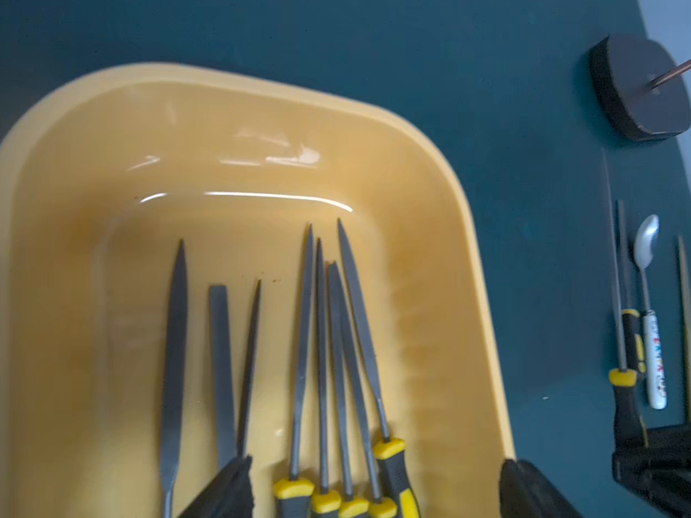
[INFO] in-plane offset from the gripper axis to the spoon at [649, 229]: right: 27.1 cm, down: 4.4 cm
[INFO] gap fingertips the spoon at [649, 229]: 40.0 cm
